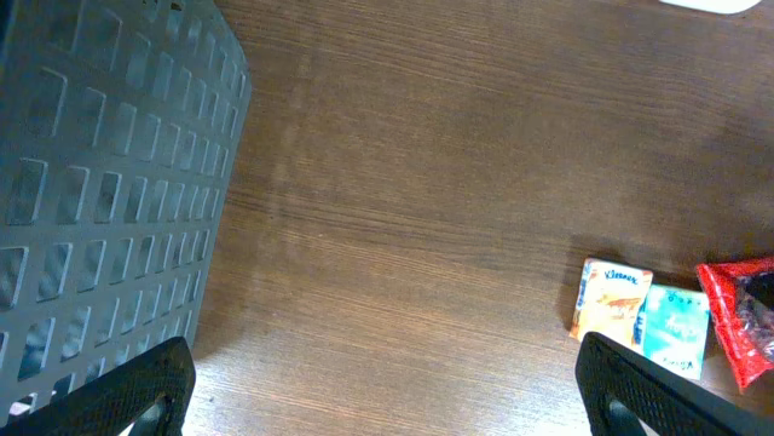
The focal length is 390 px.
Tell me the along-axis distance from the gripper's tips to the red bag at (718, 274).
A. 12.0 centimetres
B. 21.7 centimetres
B
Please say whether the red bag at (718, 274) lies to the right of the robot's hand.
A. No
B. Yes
B
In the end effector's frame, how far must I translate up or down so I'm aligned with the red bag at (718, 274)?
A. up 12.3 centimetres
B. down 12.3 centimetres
B
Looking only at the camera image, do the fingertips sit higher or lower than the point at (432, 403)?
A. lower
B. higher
B
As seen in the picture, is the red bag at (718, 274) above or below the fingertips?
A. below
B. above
B
